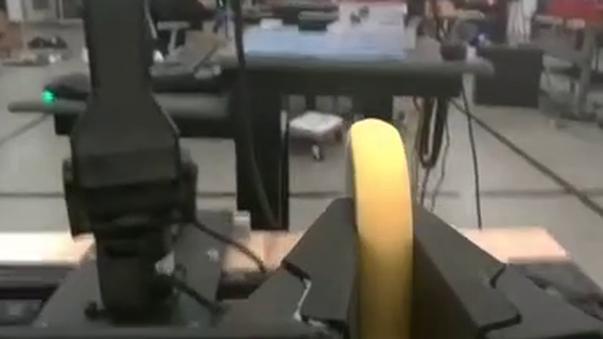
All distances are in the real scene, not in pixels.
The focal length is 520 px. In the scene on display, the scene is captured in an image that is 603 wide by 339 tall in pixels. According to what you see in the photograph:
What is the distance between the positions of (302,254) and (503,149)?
382.8cm

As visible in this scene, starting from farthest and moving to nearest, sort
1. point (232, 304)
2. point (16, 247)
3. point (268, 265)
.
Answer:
point (16, 247)
point (268, 265)
point (232, 304)

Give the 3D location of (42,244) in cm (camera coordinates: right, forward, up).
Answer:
(-25.4, 53.3, -7.3)

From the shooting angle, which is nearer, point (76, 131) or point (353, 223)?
point (353, 223)

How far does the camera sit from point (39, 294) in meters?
0.44

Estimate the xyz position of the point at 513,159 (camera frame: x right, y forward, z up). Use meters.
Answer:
(1.426, 3.447, 0.071)

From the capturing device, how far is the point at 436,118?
3.749 ft

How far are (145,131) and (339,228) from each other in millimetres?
289

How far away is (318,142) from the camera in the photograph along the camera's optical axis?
3.57 meters

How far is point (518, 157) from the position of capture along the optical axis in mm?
3476

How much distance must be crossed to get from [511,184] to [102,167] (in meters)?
3.02

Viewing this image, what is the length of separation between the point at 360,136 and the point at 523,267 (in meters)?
0.42

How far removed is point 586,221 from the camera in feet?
8.48

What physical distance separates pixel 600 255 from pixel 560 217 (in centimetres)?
39.1

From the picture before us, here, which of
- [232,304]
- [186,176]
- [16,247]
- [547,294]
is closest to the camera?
[547,294]

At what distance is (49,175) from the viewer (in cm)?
308.8

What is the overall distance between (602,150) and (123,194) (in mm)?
3965

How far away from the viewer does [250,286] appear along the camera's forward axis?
445 mm

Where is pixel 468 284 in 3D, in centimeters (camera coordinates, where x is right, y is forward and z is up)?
(2.2, 6.9, -1.5)

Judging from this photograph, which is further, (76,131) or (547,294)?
(76,131)

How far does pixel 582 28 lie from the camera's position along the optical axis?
4.15m

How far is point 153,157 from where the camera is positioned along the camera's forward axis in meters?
0.36

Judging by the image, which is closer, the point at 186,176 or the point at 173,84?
the point at 186,176
